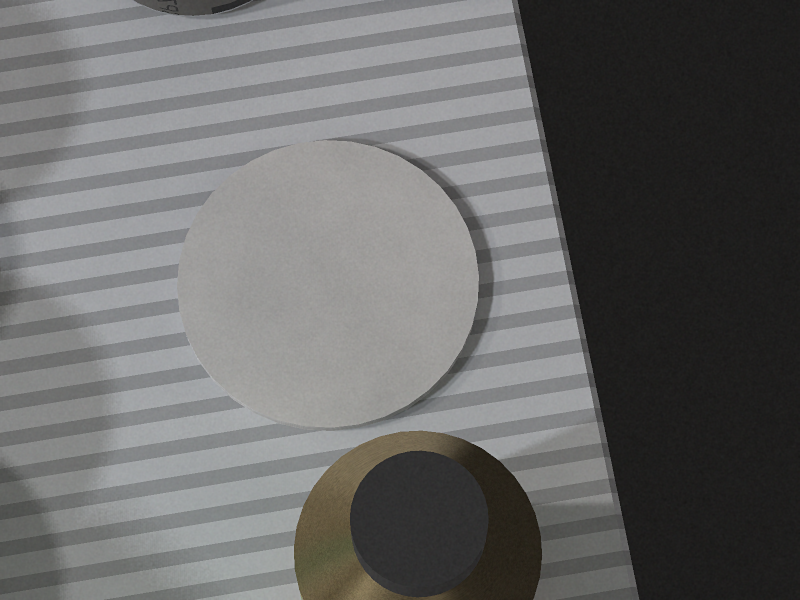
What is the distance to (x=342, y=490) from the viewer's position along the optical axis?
483 mm

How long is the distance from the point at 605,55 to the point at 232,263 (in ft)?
2.98

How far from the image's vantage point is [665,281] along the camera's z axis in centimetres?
142.5

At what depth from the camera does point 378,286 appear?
599mm

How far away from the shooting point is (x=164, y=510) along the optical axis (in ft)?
1.92

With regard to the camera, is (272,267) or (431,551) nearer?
(431,551)

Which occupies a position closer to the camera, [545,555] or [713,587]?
[545,555]

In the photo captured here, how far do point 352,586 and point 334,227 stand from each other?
0.516ft

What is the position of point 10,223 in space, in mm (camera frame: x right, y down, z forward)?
(-113, -22, 609)

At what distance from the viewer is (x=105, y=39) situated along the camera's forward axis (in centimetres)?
62.7

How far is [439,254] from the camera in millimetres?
602

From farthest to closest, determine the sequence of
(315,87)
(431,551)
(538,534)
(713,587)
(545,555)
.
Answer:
(713,587), (315,87), (545,555), (538,534), (431,551)

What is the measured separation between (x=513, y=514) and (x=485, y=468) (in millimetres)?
13

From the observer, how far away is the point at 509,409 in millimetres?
593

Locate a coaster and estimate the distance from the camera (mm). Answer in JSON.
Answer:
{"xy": [328, 285], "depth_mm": 599}

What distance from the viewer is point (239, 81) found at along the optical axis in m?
0.62

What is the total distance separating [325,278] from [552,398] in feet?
0.24

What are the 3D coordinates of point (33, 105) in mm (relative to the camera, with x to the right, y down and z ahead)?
(-108, -57, 621)
